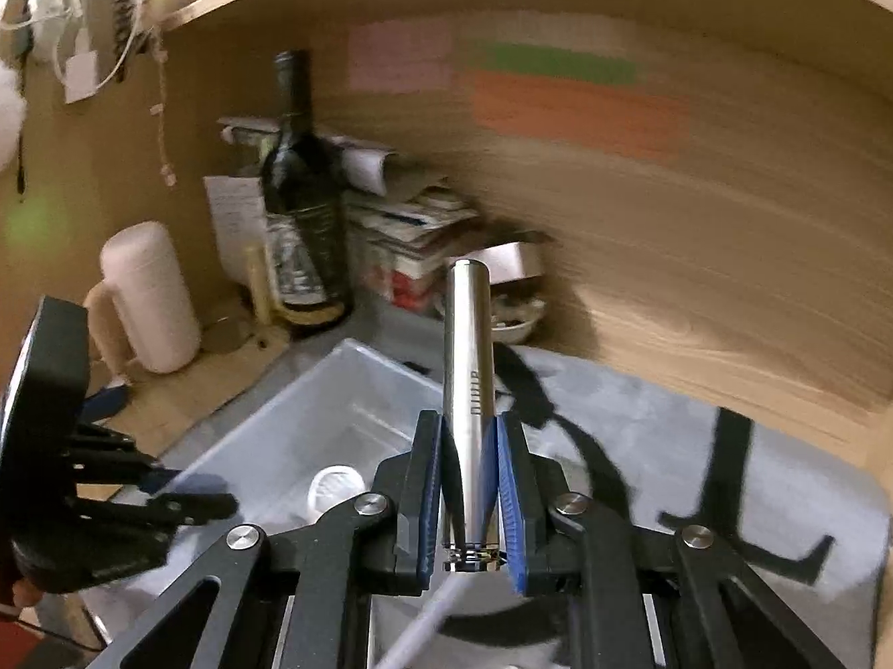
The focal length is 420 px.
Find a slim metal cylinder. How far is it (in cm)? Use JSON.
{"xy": [469, 471], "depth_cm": 10.8}
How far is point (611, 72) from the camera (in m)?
0.298
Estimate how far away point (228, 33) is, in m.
0.324
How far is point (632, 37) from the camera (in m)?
0.270
